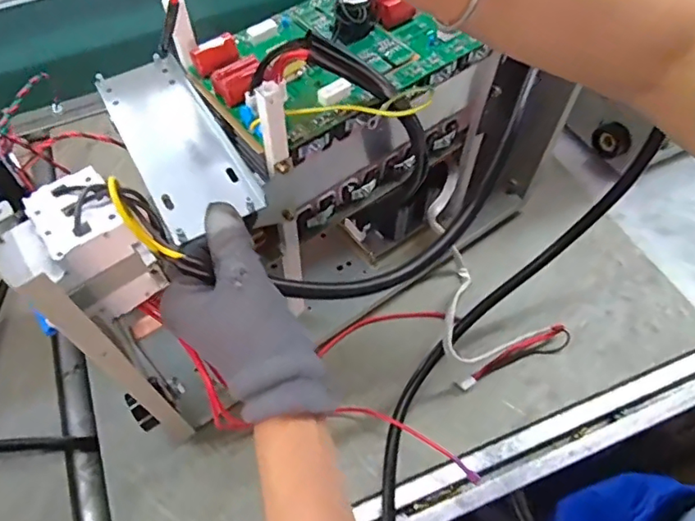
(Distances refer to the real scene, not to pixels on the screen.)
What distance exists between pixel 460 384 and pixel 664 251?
0.935 ft

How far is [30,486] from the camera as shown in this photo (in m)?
0.46

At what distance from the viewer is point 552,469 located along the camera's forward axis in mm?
487

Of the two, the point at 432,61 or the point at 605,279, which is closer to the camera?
the point at 432,61

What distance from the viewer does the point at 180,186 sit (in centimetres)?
33.5

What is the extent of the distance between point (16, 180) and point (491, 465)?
1.464 feet

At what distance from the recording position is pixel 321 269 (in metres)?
0.57

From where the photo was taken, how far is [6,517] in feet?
1.46

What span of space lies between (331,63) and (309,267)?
0.942 ft

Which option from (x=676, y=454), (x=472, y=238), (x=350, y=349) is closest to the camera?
(x=350, y=349)

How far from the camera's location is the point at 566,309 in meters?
0.56

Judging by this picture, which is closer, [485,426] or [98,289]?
[98,289]

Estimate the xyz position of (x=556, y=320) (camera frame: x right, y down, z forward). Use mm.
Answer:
(209, 60, 553)

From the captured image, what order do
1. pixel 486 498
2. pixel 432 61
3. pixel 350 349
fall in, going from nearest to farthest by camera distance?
pixel 432 61 → pixel 486 498 → pixel 350 349

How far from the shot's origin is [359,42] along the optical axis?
1.259ft

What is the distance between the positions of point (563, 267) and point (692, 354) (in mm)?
139

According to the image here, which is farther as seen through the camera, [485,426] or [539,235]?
[539,235]

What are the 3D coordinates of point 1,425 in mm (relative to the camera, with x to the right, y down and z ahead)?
(-325, 154, 467)

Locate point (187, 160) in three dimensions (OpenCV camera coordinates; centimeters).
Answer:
(-11.0, -6.9, 34.7)

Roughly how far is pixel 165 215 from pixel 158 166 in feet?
0.14

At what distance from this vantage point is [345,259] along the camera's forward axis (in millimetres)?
569

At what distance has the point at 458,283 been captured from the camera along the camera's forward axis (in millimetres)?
576

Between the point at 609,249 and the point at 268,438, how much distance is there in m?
0.46
